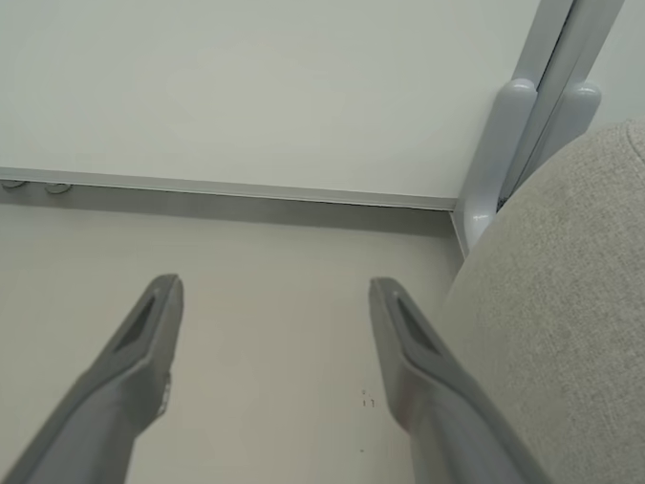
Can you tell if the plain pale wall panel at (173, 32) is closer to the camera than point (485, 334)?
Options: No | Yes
No
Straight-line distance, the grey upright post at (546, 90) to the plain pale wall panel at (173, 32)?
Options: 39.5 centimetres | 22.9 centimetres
39.5 centimetres
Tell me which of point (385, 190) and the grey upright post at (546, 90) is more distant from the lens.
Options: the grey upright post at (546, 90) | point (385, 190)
point (385, 190)
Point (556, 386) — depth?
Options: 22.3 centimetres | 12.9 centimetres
22.3 centimetres
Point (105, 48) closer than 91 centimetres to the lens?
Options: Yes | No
Yes
